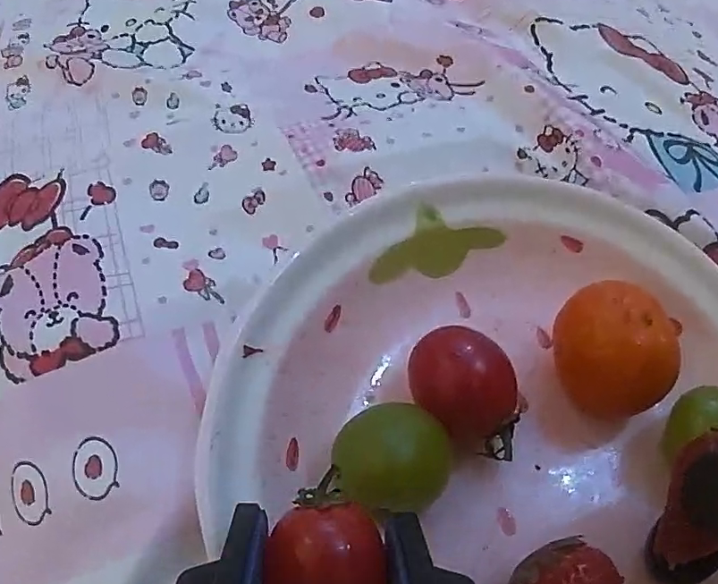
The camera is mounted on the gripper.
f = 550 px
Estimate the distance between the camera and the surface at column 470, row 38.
Roughly 26.7 cm from the viewpoint.

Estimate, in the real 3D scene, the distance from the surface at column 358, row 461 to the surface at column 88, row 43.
approx 28.1 cm

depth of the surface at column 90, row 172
Somewhere near 20.3 cm.

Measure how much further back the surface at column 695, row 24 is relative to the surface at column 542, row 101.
Looks like 8.3 cm.

